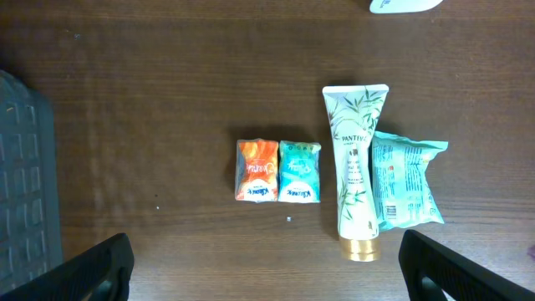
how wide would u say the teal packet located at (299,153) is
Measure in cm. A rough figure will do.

5 cm.

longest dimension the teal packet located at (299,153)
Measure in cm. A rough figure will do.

7 cm.

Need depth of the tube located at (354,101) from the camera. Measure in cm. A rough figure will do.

32 cm.

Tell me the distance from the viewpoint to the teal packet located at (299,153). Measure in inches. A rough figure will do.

13 in.

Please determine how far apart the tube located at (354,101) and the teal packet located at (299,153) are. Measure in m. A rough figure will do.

0.09 m.

